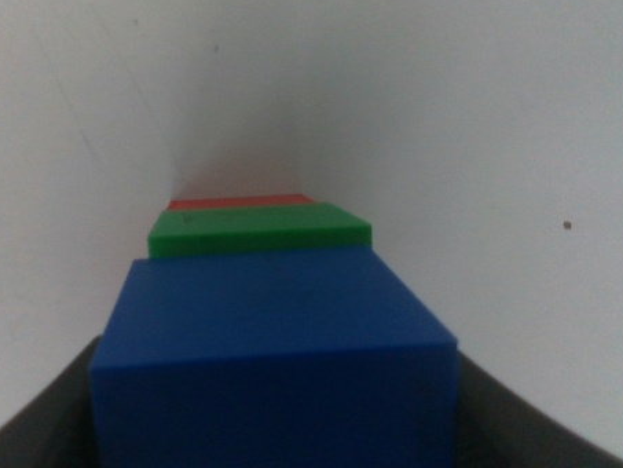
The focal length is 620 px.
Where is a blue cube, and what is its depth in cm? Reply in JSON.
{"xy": [277, 359], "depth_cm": 9.7}
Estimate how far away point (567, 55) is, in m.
0.233
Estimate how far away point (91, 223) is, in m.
0.229
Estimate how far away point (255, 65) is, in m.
0.226
